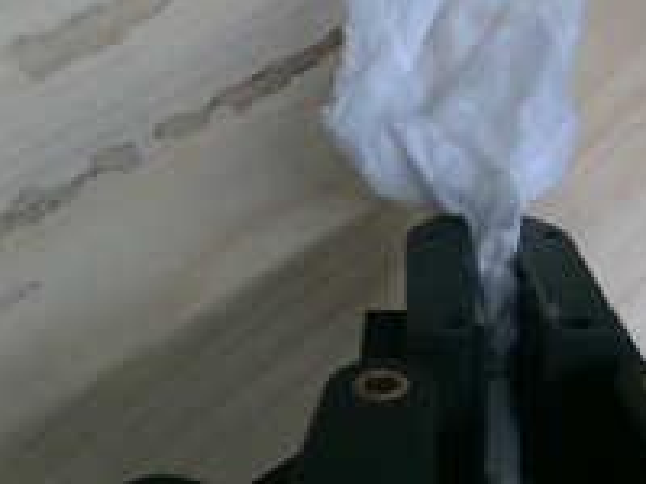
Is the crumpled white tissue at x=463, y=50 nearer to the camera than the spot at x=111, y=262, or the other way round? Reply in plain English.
The crumpled white tissue at x=463, y=50 is the nearer one.
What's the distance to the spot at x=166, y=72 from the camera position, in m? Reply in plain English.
Roughly 0.131 meters from the viewpoint.
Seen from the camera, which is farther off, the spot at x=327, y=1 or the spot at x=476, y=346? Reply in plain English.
the spot at x=327, y=1
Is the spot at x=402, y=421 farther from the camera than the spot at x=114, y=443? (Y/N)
N
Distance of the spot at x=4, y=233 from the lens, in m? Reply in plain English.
That's 0.122 meters.
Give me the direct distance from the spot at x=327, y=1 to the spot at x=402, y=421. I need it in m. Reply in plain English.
I'd say 0.097 meters.
